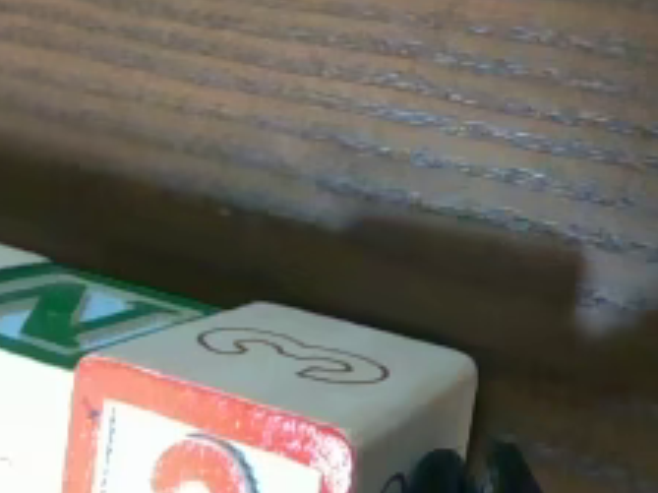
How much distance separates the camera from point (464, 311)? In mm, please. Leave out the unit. 109
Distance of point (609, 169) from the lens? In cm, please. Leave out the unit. 10.0
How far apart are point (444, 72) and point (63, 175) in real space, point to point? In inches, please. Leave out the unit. 2.2
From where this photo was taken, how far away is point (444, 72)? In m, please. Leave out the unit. 0.108
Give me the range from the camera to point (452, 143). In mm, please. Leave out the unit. 108
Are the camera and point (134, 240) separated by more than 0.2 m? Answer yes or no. No.
